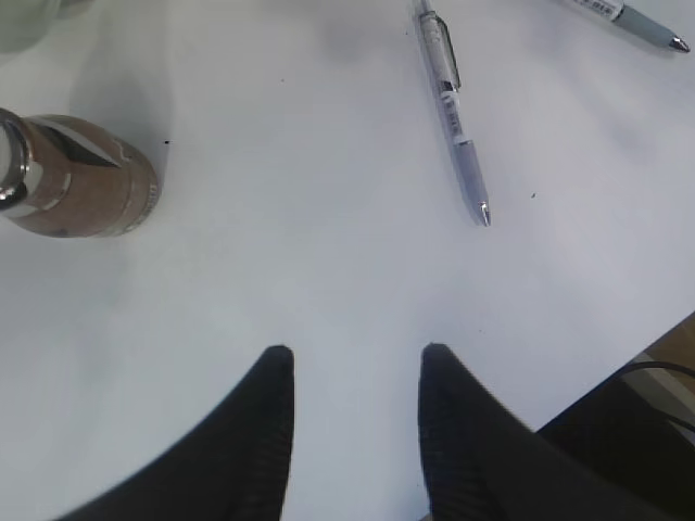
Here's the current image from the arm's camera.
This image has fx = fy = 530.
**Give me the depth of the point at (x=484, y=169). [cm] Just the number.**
35

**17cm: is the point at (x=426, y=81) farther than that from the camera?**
Yes

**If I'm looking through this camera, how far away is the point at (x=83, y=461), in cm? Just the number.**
33

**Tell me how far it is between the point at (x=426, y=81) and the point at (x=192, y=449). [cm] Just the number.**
31

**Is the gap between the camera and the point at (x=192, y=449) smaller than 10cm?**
Yes

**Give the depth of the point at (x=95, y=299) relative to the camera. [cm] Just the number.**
33

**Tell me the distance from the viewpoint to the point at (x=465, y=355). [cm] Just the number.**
35

